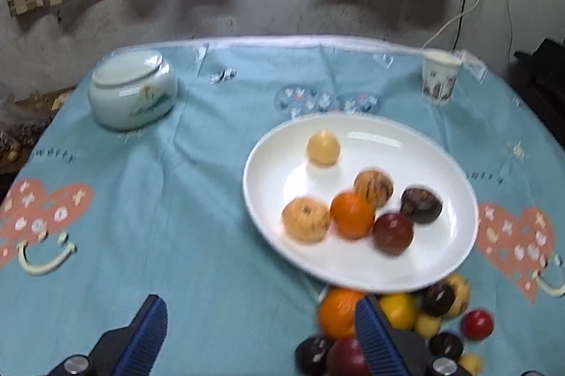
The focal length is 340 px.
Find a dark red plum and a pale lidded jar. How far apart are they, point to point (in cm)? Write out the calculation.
Dark red plum: pixel (393, 234), depth ~ 28.2 cm
Pale lidded jar: pixel (132, 90), depth ~ 40.2 cm
Offset across the image ~ 34.1 cm
Depth offset = 40.2 - 28.2 = 12.0 cm
Distance = sqrt(offset across the image**2 + depth offset**2) = sqrt(34.1**2 + 12.0**2) = 36.1 cm
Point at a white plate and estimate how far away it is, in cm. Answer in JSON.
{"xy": [417, 163], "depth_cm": 37.9}
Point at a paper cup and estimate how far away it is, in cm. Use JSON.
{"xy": [439, 76], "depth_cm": 45.7}
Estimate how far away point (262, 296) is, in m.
0.29
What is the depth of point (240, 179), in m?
0.38
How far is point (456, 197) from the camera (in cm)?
33.1
